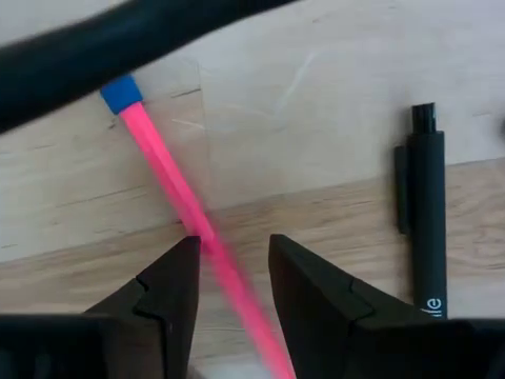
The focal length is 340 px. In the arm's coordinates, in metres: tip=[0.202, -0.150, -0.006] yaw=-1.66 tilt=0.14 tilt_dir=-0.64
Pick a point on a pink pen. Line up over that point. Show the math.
Pink pen: at (183, 200)
Spot straight below the gripper: (232, 240)
Gap right in the picture ≈ -0.017 m
Gap up in the picture ≈ 0.017 m
Picture right, in the arm's axes = (cos(yaw), sin(yaw)) = (cos(-1.66), sin(-1.66)) = (-0.089, -0.996)
Picture up, in the arm's axes = (-sin(yaw), cos(yaw)) = (0.996, -0.089)
Move = gap right × picture right + gap up × picture up = -0.017 × (-0.089, -0.996) + 0.017 × (0.996, -0.089) = (0.018, 0.015) m
Target = tip + move = (0.202, -0.150) + (0.018, 0.015) = (0.220, -0.135) m
Distance to move = √(0.018² + 0.015²) = 0.023 m
Lined up before moving (within 0.02 m)? 0.023 ≥ 0.02, so no
